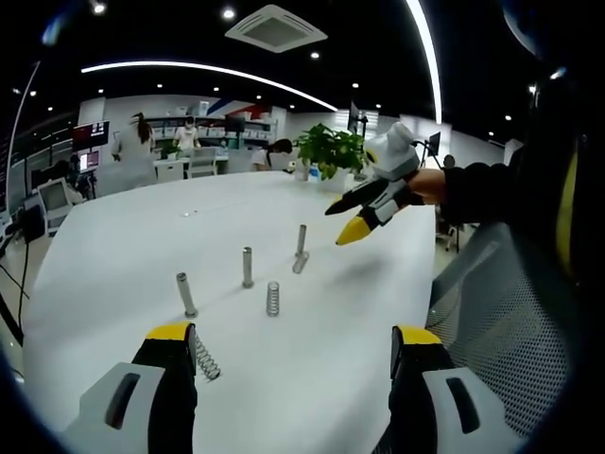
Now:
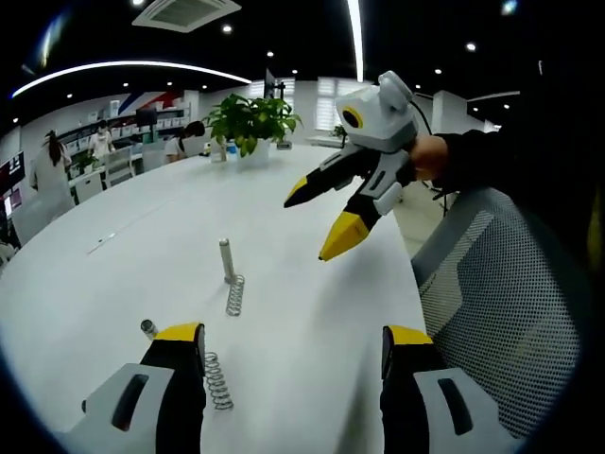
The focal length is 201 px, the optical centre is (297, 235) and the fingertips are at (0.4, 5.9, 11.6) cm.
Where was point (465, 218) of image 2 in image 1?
[478, 248]
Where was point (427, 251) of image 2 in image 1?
[446, 274]
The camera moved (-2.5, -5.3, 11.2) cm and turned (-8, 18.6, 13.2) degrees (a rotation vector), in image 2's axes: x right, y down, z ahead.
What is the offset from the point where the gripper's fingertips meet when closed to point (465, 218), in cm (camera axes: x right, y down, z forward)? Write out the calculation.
Same point in image 1: (478, 248)
Lens distortion: too large to triangulate
Depth ≈ 20.8 cm
Right of the camera ≈ 23.6 cm
Down from the camera ≈ -2.3 cm
Offset = (right, down, depth) − fingertips = (23.6, -2.3, 20.8) − (0.4, 5.9, 11.6) = (23.2, -8.2, 9.2) cm
Between the fingers? no
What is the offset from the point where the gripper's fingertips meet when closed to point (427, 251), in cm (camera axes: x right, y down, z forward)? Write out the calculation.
Same point in image 1: (446, 274)
Lens distortion: too large to triangulate
Depth ≈ 26.8 cm
Right of the camera ≈ 20.5 cm
Down from the camera ≈ 2.5 cm
Offset = (right, down, depth) − fingertips = (20.5, 2.5, 26.8) − (0.4, 5.9, 11.6) = (20.1, -3.4, 15.2) cm
Between the fingers? no
